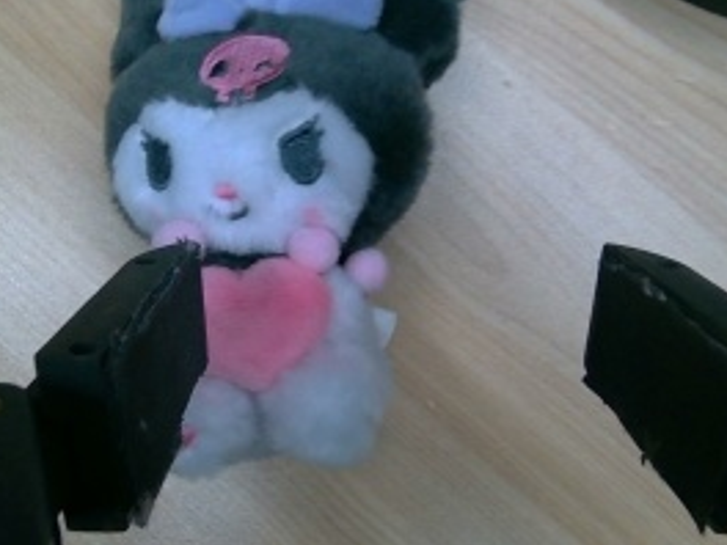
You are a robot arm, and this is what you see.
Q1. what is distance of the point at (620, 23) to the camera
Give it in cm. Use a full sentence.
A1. From the viewpoint of this photo, the point at (620, 23) is 17.3 centimetres away.

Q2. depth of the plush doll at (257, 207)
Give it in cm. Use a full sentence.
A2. In this image, the depth of the plush doll at (257, 207) is roughly 11.8 centimetres.

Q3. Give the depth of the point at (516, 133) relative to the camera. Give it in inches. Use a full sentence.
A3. From where the picture was taken, the point at (516, 133) is about 6.6 inches away.

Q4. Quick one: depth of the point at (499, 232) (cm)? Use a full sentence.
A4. The point at (499, 232) appears at a camera distance of 16.7 centimetres.

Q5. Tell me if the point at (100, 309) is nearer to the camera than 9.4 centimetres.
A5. Yes.

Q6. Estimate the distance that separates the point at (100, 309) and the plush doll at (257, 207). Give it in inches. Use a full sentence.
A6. The distance separating the point at (100, 309) and the plush doll at (257, 207) is roughly 1.9 inches.

